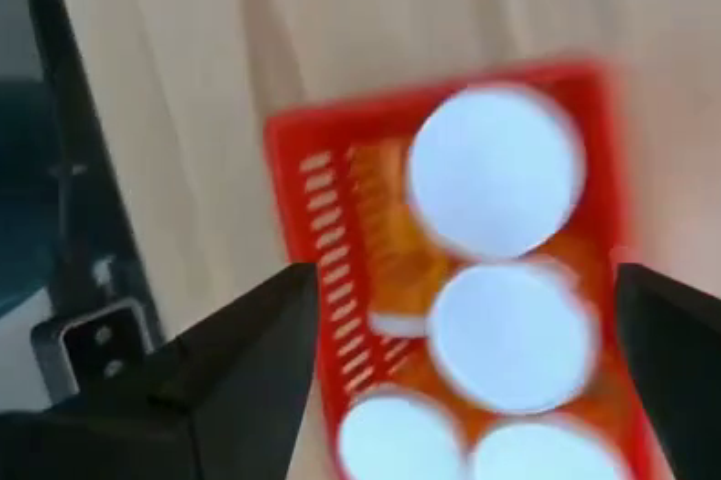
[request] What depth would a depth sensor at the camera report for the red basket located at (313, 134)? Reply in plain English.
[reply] The red basket sits about 204 millimeters away.
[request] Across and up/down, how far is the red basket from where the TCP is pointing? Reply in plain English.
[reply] Shift 46 millimeters to the left and 0 millimeters up.
